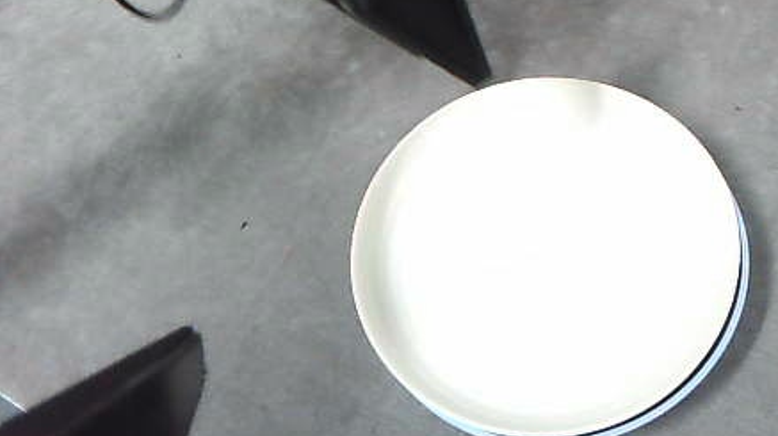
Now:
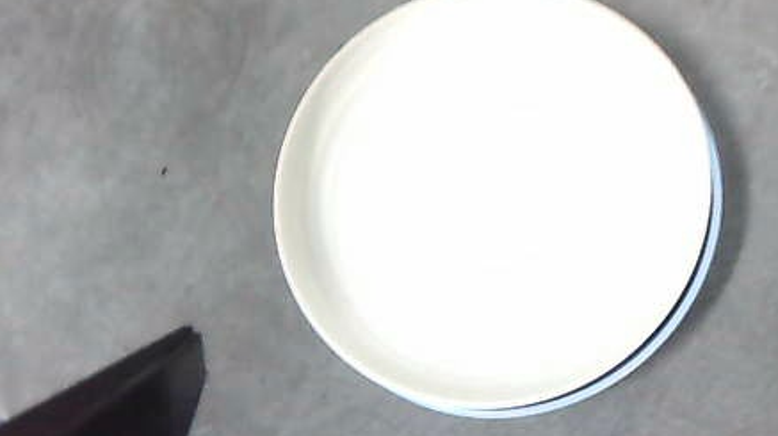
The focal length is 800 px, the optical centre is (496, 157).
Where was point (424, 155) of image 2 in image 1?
[482, 220]
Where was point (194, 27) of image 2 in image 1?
[284, 105]
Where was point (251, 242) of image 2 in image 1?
[317, 289]
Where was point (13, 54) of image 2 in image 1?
[117, 118]
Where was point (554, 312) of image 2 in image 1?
[592, 365]
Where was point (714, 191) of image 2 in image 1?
[743, 262]
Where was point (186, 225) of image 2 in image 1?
[258, 271]
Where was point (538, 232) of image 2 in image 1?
[580, 295]
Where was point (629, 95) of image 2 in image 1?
[667, 180]
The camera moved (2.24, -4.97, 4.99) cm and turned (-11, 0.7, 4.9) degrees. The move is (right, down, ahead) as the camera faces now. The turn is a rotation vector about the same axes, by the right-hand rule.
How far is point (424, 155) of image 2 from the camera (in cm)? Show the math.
In image 1: (482, 220)
Lens distortion: small
With the camera's turn undone = (482, 220) rotated by (11, -0.7, -4.9) degrees = (471, 67)
Parallax in y = 67 - 155 = -88 px
Pixels from centre = 67 - 157 = -90 px
Depth = (focal length · move down - pixels from centre · move ahead) / parallax = (800 · (-4.97) - (-90) · 4.99) / (-88) = (-3976 - (-449.1)) / (-88) = -3526.9 / (-88) = 40.1 cm
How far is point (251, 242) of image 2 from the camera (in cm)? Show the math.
In image 1: (317, 289)
Lens distortion: small
With the camera's turn undone = (317, 289) rotated by (11, -0.7, -4.9) degrees = (315, 150)
Parallax in y = 150 - 242 = -92 px
Pixels from centre = 150 - 157 = -7 px
Depth = (focal length · move down - pixels from centre · move ahead) / parallax = (800 · (-4.97) - (-7) · 4.99) / (-92) = (-3976 - (-34.93)) / (-92) = -3941.07 / (-92) = 42.8 cm
